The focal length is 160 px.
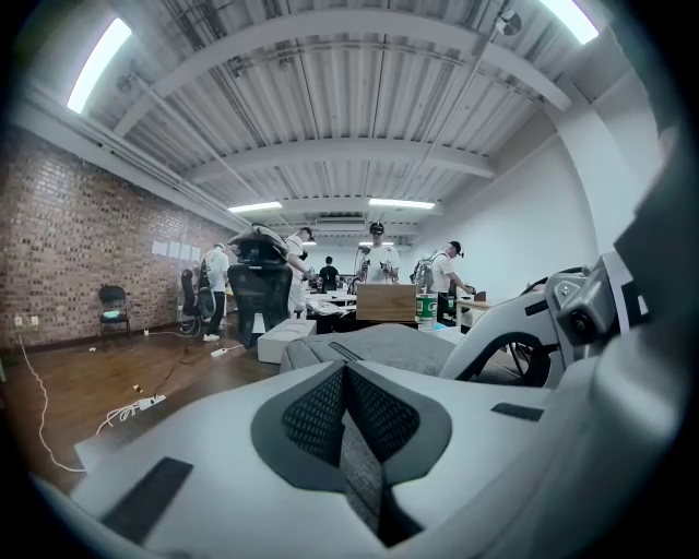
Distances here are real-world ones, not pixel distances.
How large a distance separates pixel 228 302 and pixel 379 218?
4619mm

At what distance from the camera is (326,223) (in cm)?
435.6

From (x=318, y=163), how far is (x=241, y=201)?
2.329 metres

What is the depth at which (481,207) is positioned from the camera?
2.435m

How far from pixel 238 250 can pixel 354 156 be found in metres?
1.936

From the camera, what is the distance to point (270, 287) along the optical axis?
3.827 ft

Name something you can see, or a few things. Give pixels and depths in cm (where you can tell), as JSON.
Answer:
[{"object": "bag", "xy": [382, 343]}, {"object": "office chair", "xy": [259, 289], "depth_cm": 115.0}]

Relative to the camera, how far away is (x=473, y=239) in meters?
2.759

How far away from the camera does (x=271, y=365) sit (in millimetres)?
366

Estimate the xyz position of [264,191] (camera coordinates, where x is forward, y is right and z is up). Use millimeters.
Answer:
(3332, -1851, 1875)

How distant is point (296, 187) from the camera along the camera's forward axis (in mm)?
3276

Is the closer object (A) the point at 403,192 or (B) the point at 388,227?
(A) the point at 403,192

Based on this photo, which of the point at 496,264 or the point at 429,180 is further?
the point at 429,180

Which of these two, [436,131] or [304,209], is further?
[304,209]

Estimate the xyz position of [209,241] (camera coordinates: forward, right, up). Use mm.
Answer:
(3121, -3138, 724)

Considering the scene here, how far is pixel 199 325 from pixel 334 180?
3.845 m

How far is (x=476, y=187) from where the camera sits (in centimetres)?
238.2

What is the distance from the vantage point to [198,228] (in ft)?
9.083
